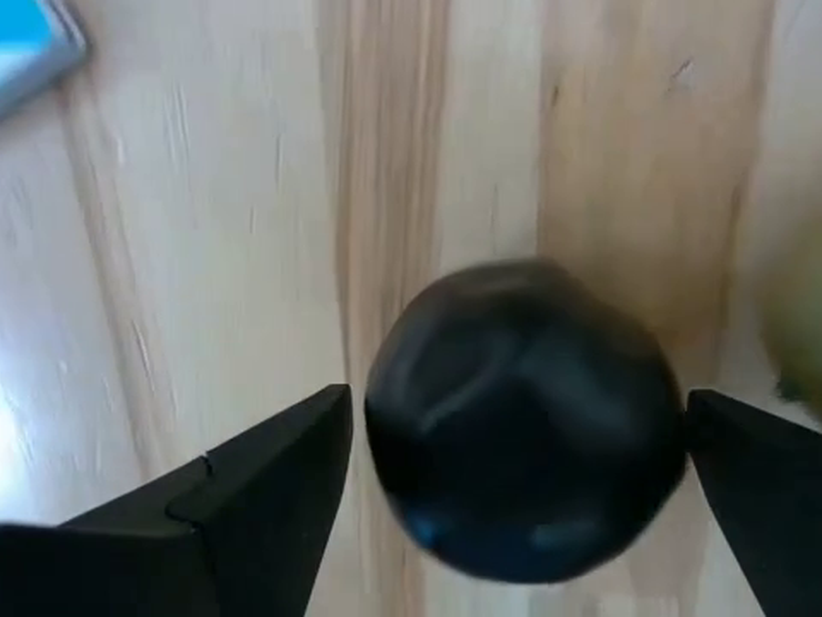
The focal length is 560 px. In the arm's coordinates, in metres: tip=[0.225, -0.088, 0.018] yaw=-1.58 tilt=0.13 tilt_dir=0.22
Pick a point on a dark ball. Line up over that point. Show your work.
Dark ball: pixel (524, 417)
Spot straight below the gripper: (522, 410)
Gap right in the image ~ -0.001 m
Gap up in the image ~ 0.009 m
Image right, in the arm's axes = (cos(yaw), sin(yaw)) = (cos(-1.58), sin(-1.58)) = (-0.009, -1.000)
Image up, in the arm's axes = (-sin(yaw), cos(yaw)) = (1.000, -0.009)
Move = gap right * image right + gap up * image up = -0.001 * (-0.009, -1.000) + 0.009 * (1.000, -0.009) = (0.009, 0.001) m
Target = tip + move = (0.225, -0.088) + (0.009, 0.001) = (0.234, -0.087) m
Length of the move = sqrt(0.009**2 + 0.001**2) = 0.009 m
Already lined up (within 0.02 m)? 0.009 < 0.02, so yes
